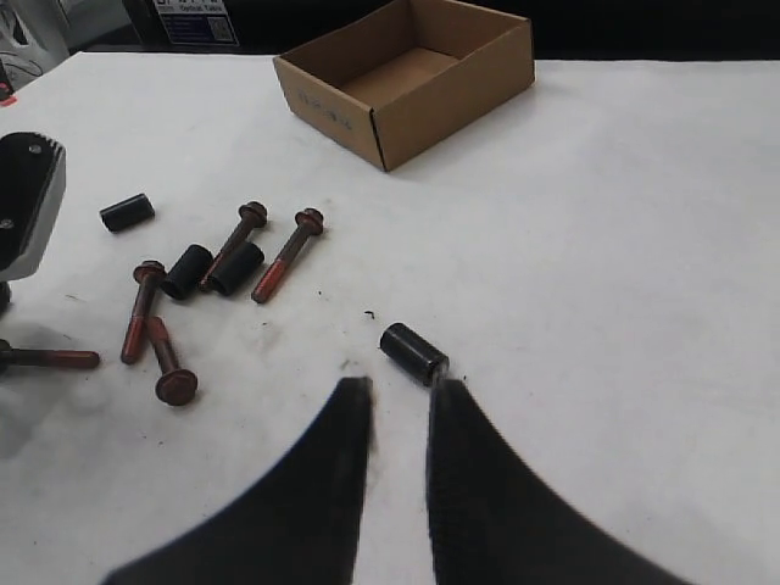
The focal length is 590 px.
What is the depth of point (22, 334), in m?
0.382
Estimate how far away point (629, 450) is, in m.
0.244
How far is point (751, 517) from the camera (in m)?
0.216
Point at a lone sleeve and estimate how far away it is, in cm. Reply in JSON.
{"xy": [414, 354], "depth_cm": 28.5}
